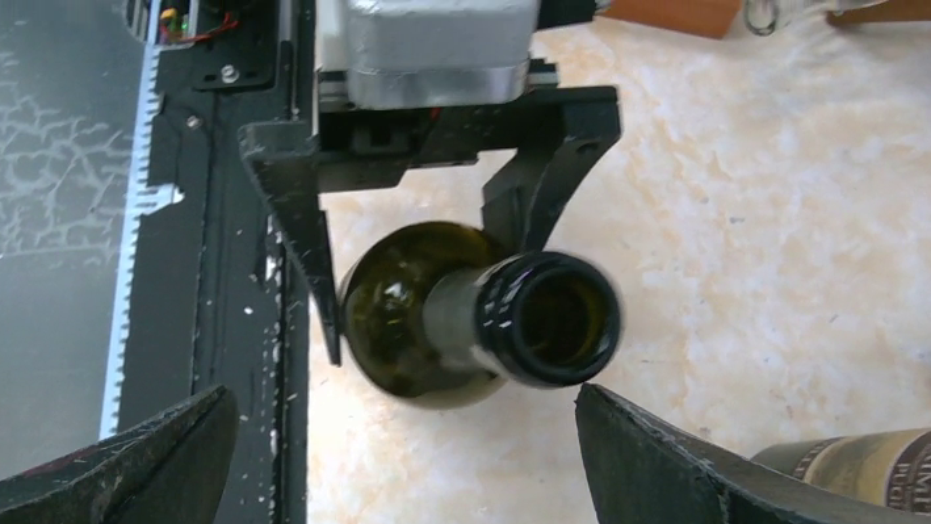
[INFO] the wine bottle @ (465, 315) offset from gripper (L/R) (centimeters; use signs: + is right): +1.4
